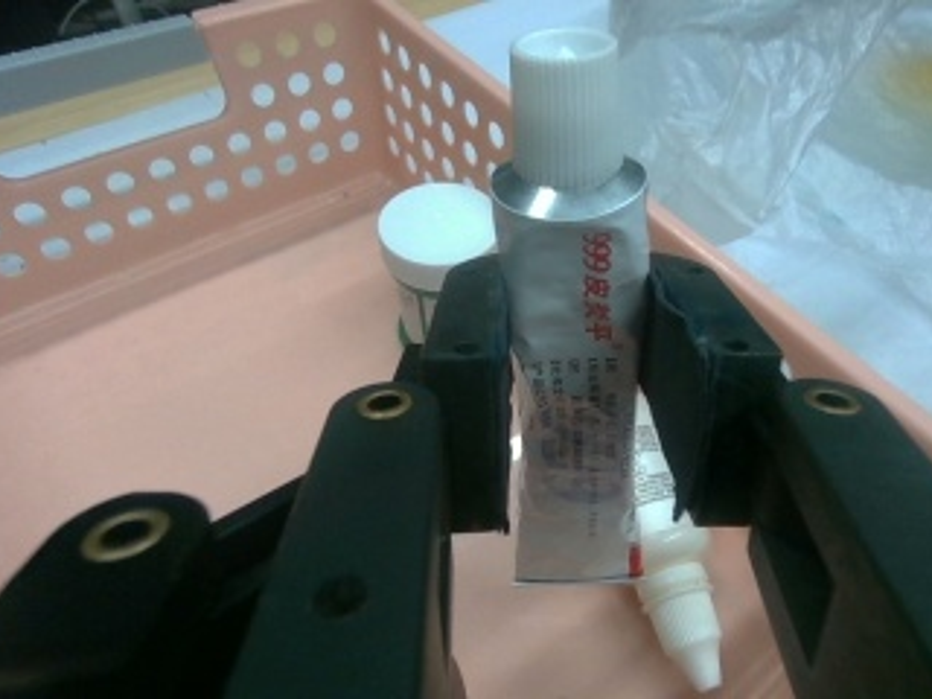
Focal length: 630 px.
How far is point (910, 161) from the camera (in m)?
0.33
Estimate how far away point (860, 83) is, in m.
0.37
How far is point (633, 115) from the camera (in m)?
0.32
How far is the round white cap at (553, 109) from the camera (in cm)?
9.1
